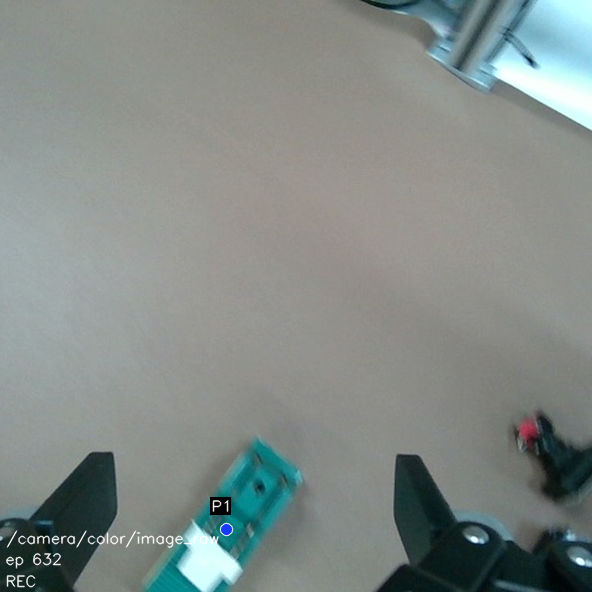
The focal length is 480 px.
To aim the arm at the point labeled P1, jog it 27 mm left and 95 mm down.
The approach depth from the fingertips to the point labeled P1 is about 130 mm.
